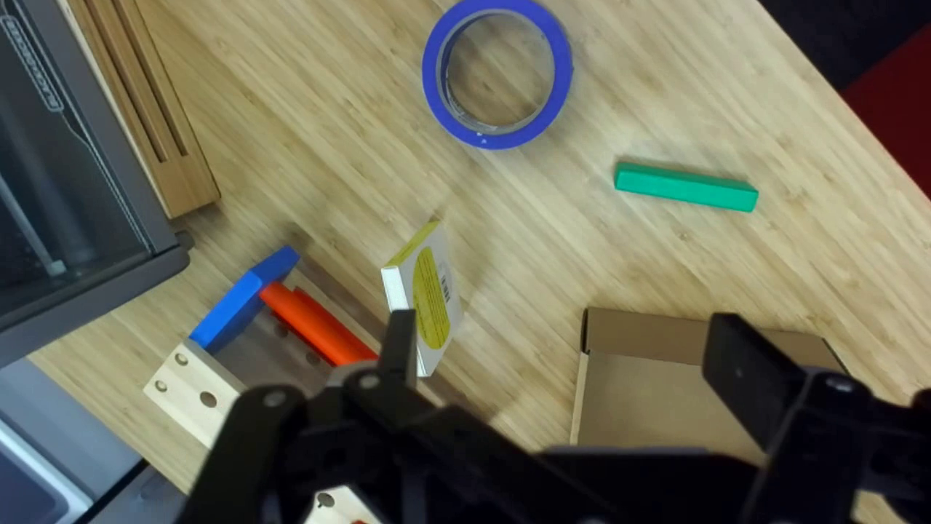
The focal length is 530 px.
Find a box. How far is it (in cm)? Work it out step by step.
Location: (422, 290)
Endpoints: (410, 241), (438, 363)
Span in the image = √((438 − 410)² + (363 − 241)²) = 125 px
Real span ≈ 9.4 cm
Depth = focal length × real span / span in the image = 530 × 9.4 / 125 = 39.9 cm
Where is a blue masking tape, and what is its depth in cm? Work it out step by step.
Location: (489, 137)
Endpoints: (422, 74), (572, 74)
Span in the image = 572 − 422 = 150 px
Real span ≈ 10.2 cm
Depth = focal length × real span / span in the image = 530 × 10.2 / 150 = 36.0 cm
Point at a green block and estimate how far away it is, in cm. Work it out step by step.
Location: (684, 186)
Endpoints: (615, 175), (757, 199)
Span in the image = √((757 − 615)² + (199 − 175)²) = 144 px
Real span ≈ 9.3 cm
Depth = focal length × real span / span in the image = 530 × 9.3 / 144 = 34.2 cm
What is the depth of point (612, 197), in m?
0.400
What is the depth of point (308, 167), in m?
0.446
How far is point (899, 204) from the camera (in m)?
0.360
